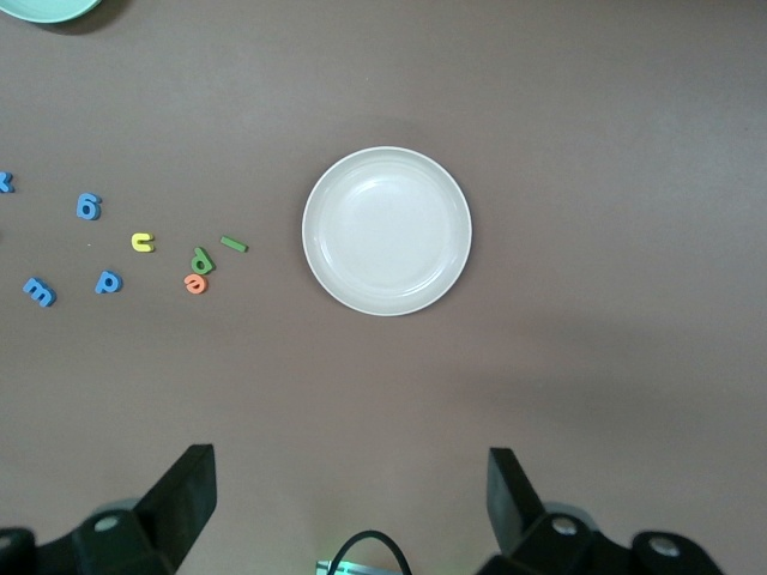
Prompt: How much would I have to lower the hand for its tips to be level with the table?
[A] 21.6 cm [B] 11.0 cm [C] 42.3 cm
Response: C

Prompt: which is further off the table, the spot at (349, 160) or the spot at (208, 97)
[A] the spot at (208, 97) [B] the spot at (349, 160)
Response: B

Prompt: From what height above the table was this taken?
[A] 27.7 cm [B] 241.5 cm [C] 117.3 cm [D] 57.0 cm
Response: D

